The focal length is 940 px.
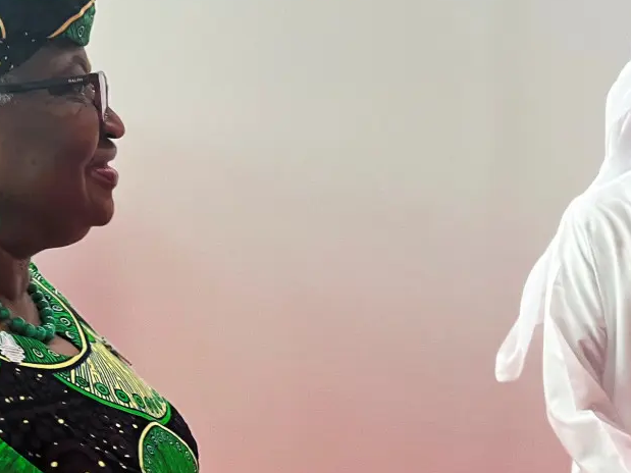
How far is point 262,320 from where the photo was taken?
8.99ft

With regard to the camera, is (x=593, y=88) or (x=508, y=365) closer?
(x=508, y=365)

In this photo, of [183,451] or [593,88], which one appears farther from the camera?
[593,88]

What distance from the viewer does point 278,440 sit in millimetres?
2742

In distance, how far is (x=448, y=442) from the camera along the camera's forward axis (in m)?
2.73

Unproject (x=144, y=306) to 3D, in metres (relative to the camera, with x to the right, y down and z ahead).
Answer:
(-0.51, 0.21, 2.75)

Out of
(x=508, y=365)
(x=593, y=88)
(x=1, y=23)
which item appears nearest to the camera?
(x=1, y=23)

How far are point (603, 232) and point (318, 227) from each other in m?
1.02

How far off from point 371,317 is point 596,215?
954 mm

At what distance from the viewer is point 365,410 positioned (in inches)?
108

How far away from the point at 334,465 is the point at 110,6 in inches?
58.4

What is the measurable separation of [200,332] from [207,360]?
8 cm

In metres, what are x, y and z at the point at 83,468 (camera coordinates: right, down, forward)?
(-0.24, 0.24, 0.95)

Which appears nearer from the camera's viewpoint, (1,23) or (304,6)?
(1,23)

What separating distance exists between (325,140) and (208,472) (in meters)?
1.04

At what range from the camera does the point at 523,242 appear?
8.94 ft

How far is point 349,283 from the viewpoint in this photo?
8.96 feet

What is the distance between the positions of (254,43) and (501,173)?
0.80 metres

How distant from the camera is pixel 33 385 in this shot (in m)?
0.98

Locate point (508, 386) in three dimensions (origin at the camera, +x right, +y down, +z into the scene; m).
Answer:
(0.56, 0.44, 2.71)

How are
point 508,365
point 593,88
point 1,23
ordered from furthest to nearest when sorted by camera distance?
point 593,88
point 508,365
point 1,23

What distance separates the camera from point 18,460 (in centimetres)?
89

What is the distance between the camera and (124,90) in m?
2.72
